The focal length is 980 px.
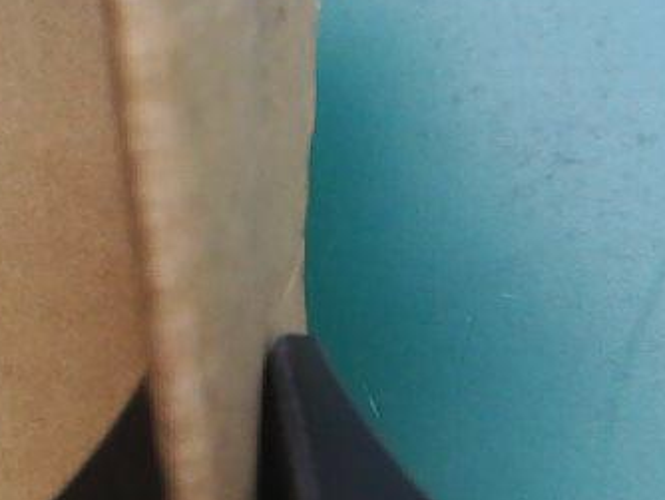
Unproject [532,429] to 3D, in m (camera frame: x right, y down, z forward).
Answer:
(0.054, 0.049, 0.287)

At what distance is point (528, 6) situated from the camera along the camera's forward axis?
285 millimetres

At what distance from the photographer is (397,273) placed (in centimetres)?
29.2

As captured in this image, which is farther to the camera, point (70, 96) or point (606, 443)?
point (606, 443)

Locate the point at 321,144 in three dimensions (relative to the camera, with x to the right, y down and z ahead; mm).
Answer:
(-3, -32, 295)

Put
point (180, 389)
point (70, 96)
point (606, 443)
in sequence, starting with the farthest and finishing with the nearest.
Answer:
point (606, 443)
point (70, 96)
point (180, 389)

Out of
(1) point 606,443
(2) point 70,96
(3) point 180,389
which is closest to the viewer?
(3) point 180,389

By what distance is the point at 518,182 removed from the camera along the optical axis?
28.6 centimetres

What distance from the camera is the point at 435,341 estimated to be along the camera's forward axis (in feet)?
0.953

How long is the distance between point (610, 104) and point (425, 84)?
1.99 inches

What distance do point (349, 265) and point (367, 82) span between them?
55 millimetres

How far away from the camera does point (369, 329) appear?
0.293 metres

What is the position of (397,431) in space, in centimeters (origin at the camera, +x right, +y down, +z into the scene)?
(1.8, 5.1, 29.2)

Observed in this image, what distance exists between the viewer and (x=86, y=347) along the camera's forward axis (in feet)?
0.533

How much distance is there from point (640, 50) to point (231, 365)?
21.6cm

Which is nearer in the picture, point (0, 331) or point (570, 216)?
point (0, 331)

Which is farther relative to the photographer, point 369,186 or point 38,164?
point 369,186

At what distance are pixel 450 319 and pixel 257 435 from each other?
188 mm

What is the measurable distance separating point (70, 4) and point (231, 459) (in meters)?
0.079

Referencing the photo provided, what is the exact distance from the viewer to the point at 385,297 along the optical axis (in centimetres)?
29.2

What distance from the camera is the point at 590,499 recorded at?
0.935ft

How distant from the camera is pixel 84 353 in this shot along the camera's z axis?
16.3 cm

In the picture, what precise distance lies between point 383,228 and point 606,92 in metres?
0.072
